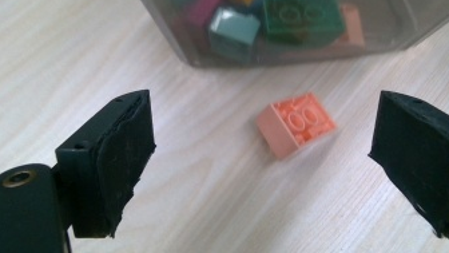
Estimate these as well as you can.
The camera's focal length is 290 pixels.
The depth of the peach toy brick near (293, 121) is 18.5 centimeters.
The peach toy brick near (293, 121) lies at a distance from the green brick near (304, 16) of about 6.5 centimeters.
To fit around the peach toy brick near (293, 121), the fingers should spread 3.1 centimeters.
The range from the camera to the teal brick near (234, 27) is 16.3 centimeters.
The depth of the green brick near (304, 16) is 15.8 centimeters.
